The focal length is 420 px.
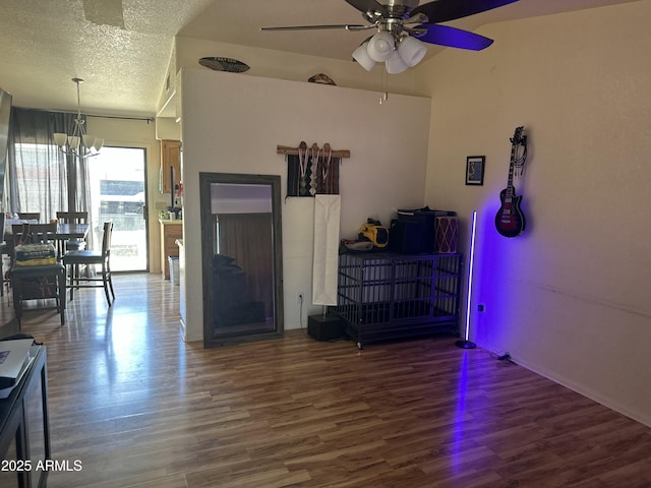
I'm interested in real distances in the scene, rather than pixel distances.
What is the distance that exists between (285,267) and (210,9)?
2.39 metres

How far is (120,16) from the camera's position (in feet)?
11.2

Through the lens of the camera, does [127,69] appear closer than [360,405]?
No

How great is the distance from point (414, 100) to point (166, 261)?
4.46m

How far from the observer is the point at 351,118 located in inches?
172

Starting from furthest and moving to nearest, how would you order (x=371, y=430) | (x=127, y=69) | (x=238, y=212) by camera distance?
1. (x=127, y=69)
2. (x=238, y=212)
3. (x=371, y=430)

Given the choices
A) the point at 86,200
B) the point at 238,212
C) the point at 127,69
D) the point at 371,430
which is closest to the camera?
the point at 371,430

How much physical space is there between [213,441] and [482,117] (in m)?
3.55

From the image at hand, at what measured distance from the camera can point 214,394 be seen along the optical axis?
3000mm

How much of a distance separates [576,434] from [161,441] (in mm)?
2552

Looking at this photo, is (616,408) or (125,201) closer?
(616,408)

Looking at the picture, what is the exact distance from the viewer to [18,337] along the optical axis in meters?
1.91

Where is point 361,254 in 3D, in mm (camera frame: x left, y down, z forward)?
(-355, 105, 4125)

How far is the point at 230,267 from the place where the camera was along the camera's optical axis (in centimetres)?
404

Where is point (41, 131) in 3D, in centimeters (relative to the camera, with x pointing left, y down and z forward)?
(443, -175, 654)

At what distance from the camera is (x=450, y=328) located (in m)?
4.35

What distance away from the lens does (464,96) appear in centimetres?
421

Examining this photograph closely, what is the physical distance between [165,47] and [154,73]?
2.97 feet

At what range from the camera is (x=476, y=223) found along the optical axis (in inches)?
161

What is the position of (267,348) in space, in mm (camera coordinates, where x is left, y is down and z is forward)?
(543, 967, 3895)

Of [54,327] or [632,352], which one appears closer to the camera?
[632,352]

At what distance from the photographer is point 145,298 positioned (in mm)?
5559

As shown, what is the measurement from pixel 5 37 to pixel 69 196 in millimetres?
3324
